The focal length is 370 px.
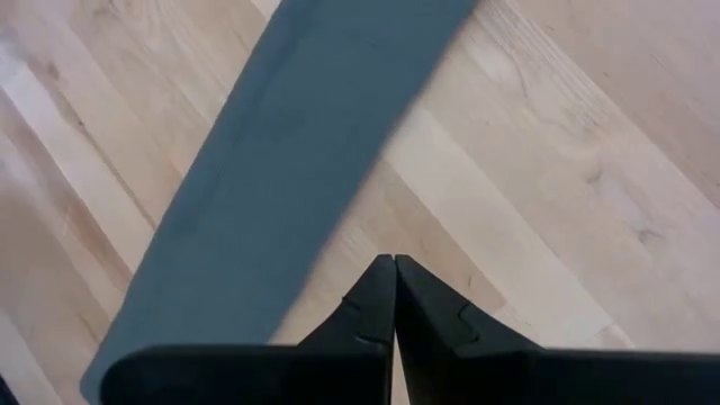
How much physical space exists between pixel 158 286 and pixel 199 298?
0.042 meters

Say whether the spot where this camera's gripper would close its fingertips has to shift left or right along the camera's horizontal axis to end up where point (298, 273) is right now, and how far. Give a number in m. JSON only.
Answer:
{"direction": "left", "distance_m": 0.061}

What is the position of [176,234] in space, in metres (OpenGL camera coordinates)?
(-0.159, -0.026, -0.310)

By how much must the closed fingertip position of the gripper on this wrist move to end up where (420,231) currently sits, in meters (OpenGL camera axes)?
(0.032, -0.002, -0.160)

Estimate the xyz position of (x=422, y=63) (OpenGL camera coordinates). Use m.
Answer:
(0.044, 0.103, -0.268)

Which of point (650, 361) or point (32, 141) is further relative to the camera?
point (32, 141)

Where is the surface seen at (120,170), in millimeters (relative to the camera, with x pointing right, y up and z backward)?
(-215, 30, -322)

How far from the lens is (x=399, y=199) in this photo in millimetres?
272

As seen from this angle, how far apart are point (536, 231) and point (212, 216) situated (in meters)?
0.251

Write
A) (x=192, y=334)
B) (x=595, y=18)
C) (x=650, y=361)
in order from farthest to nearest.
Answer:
(x=192, y=334)
(x=595, y=18)
(x=650, y=361)

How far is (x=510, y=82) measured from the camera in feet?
0.839

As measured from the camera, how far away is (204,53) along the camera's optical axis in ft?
0.998

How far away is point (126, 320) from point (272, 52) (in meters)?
0.266

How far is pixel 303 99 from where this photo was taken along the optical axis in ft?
0.939

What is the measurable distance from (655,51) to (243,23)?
299mm

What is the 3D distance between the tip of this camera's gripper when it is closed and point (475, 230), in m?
0.168

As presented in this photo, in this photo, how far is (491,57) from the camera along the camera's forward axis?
258 millimetres

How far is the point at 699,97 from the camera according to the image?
232 millimetres

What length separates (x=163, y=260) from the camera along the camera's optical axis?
313 mm

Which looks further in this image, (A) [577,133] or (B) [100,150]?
(B) [100,150]

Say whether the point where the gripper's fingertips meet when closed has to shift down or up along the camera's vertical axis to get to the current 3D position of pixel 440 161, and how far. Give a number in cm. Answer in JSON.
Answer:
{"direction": "up", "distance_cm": 4.9}

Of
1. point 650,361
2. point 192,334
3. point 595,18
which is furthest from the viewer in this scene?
point 192,334

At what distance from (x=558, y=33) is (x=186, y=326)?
1.204ft

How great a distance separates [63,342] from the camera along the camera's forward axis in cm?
33.7

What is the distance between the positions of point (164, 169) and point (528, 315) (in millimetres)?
312

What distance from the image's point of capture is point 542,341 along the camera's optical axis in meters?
0.252

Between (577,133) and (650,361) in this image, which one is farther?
(577,133)
